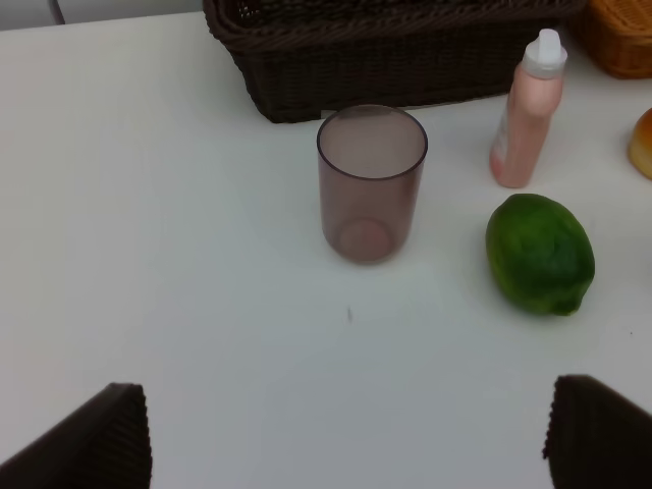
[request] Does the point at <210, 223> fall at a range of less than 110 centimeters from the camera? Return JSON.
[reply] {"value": true}
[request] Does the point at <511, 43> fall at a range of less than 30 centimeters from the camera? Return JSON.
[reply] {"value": false}
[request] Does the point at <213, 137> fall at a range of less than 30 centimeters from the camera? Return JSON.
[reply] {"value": false}
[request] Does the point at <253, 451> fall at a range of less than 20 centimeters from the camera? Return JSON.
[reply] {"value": false}
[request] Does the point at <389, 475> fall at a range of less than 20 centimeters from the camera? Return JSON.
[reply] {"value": false}
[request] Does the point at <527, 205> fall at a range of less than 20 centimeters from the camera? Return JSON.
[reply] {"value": false}
